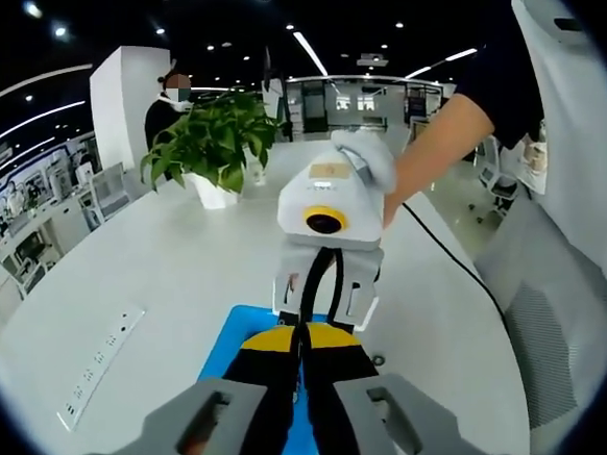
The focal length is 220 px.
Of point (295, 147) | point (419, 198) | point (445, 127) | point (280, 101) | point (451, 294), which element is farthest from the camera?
point (280, 101)

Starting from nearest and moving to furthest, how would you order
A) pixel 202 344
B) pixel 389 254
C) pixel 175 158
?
pixel 202 344 → pixel 389 254 → pixel 175 158

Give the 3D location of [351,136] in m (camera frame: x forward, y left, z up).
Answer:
(0.139, -0.033, 0.062)

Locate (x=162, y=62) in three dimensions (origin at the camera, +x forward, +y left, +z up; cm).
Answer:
(208.4, 211.8, 249.5)

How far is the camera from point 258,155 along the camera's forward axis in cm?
56.6

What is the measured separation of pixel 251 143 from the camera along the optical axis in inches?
20.59

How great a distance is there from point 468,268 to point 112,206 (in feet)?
8.54

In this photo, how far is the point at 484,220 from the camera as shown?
5.996ft

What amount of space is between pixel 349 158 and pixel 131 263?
520 mm

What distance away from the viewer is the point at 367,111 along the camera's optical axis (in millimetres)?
5092

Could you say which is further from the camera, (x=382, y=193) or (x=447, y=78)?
(x=447, y=78)

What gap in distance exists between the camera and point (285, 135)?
2011mm

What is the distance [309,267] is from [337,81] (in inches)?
238.23

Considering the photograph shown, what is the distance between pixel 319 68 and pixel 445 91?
354.4cm

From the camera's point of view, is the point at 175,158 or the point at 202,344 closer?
the point at 202,344

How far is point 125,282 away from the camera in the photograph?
34.0 centimetres

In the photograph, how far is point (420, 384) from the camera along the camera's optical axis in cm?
17.1

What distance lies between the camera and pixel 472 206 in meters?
2.12

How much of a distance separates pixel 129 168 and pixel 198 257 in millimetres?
2784

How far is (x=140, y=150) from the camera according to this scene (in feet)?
7.10

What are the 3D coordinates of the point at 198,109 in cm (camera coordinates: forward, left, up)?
(50.0, 29.1, 32.9)

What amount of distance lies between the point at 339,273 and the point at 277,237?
30.2 cm
